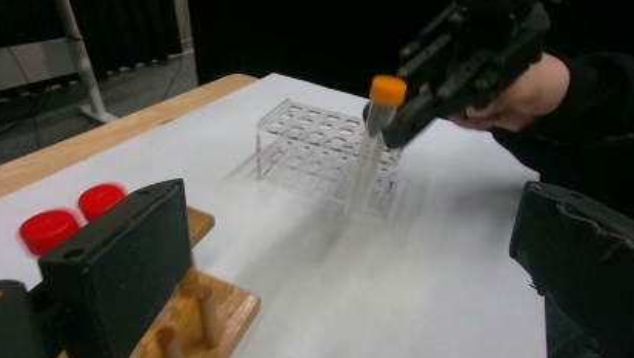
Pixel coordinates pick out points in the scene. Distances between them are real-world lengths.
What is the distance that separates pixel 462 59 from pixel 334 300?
0.214 metres

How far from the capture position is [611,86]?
26.6cm

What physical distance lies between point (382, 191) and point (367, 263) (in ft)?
0.253

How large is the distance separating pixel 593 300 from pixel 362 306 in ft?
0.723

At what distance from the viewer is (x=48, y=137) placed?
60.40 inches

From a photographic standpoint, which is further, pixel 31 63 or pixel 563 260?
pixel 31 63

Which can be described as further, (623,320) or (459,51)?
(459,51)

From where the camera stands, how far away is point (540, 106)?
0.864 feet

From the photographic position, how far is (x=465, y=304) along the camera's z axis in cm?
27.9

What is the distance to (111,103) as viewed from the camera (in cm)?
185.4

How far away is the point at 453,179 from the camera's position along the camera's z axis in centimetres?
43.2

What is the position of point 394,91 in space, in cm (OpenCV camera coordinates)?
(4.7, -5.3, 20.0)

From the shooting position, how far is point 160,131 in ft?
1.529

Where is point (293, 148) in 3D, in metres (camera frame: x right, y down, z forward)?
(-0.025, -0.033, 0.359)

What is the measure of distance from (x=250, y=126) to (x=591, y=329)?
470 millimetres

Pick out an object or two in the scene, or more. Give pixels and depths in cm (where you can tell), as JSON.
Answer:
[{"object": "orange-capped tube", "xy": [382, 111], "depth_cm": 21.0}, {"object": "clear plastic rack", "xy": [316, 149]}, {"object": "wooden rack", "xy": [211, 301], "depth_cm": 19.3}]

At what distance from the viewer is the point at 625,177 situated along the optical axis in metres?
0.313

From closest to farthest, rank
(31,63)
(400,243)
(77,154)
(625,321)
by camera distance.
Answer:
(625,321)
(400,243)
(77,154)
(31,63)
